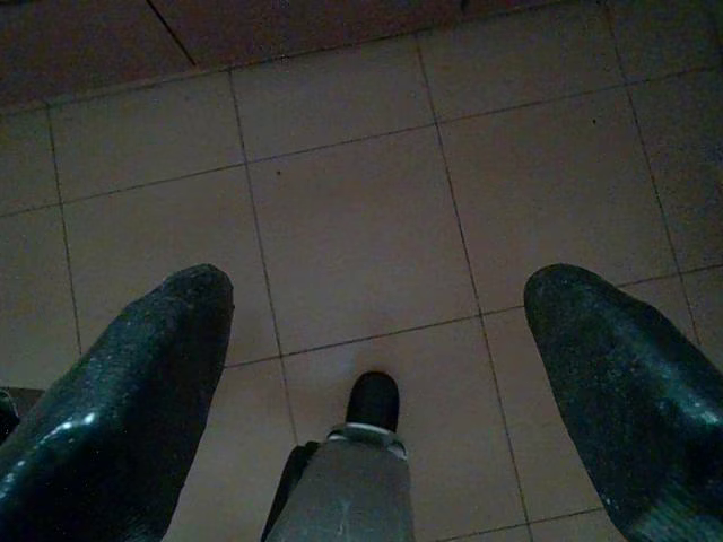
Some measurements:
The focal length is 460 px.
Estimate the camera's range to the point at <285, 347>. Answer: 26.1 in.
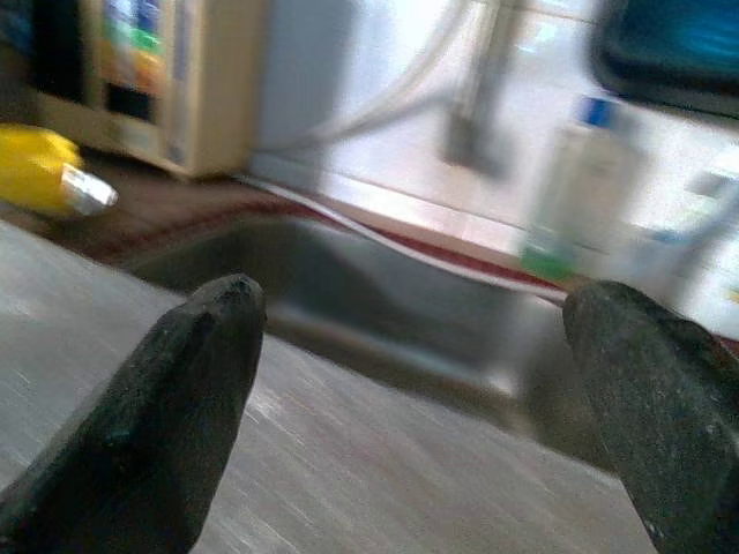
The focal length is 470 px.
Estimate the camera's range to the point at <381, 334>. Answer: 22.6 in.
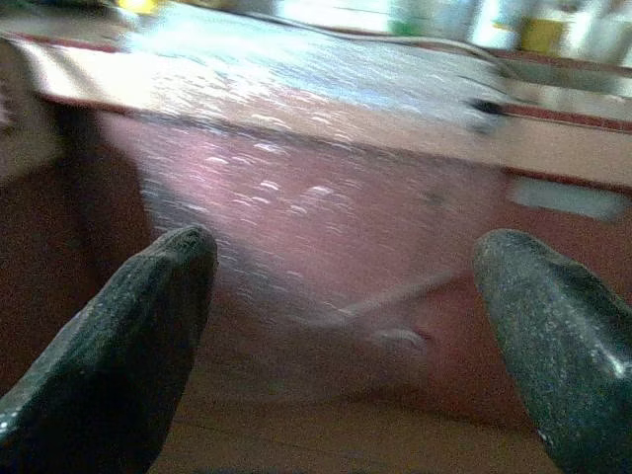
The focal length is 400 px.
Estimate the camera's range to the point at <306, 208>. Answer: 22.1 in.
